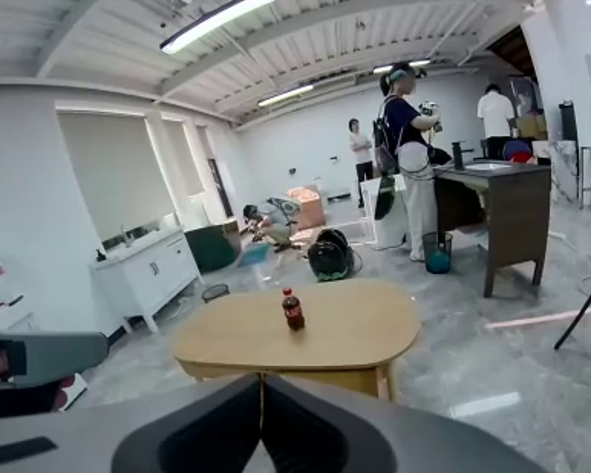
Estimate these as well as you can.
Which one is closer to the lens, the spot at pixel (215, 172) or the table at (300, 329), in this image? the table at (300, 329)
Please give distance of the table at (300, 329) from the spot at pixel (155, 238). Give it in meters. 1.950 meters
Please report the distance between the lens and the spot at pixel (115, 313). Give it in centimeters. 184.4 centimeters
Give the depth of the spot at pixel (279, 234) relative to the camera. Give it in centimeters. 330.1 centimeters
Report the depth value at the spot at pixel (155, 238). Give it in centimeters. 206.9 centimeters
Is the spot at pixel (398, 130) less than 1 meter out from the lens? no
